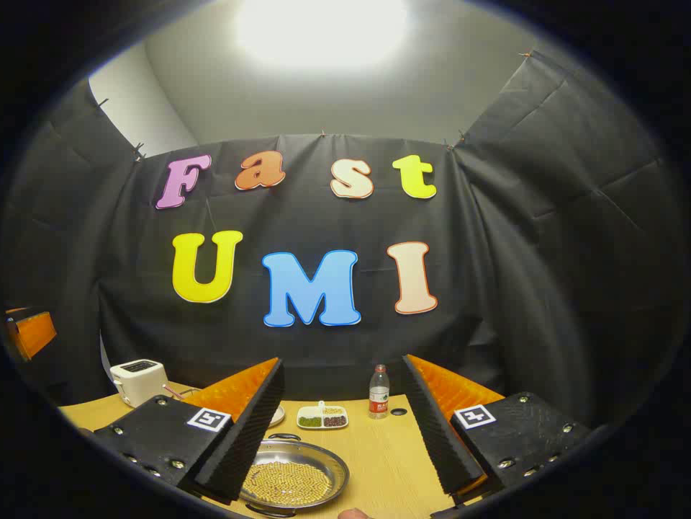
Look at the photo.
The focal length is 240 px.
Question: Camera-to-spot at (186, 372) range? (in centimetres) Just the number.
Answer: 67.7

Question: What is the depth value of the spot at (383, 275)? (in centimetres) Just the number.
Answer: 84.8

Question: Could you check if the spot at (224, 163) is closer to the camera than 170 cm?
Answer: Yes

Question: Would you say the spot at (273, 147) lies more than 42 cm from where the camera is?
Answer: Yes

